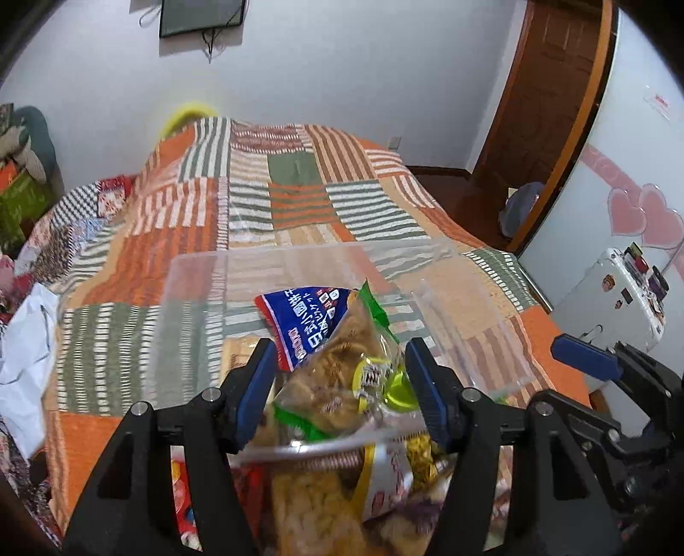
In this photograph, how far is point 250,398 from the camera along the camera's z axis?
78mm

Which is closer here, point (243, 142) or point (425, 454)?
point (425, 454)

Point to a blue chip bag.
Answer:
(299, 325)

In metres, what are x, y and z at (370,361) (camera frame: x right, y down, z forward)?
(0.016, 0.051, 0.152)

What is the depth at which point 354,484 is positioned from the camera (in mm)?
131

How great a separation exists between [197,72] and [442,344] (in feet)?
4.719

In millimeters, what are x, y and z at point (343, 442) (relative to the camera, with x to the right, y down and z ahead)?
(0, 84, 114)

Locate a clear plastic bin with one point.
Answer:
(299, 252)

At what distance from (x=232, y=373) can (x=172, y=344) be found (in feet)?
0.516

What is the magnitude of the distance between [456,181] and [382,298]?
6.815 ft

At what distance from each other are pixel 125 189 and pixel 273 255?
2.544 ft

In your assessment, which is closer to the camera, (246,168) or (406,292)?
(406,292)

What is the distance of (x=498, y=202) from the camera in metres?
1.806

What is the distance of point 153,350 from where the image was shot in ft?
0.602

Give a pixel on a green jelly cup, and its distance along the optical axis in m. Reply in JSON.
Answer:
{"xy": [400, 387], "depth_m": 0.146}

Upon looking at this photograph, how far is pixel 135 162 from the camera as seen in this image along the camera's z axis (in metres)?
0.987

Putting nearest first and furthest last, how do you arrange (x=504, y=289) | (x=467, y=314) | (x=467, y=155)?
(x=467, y=314), (x=504, y=289), (x=467, y=155)

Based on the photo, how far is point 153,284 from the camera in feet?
0.837

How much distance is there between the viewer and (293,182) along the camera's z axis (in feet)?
1.628

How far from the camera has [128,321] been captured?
19.9 cm
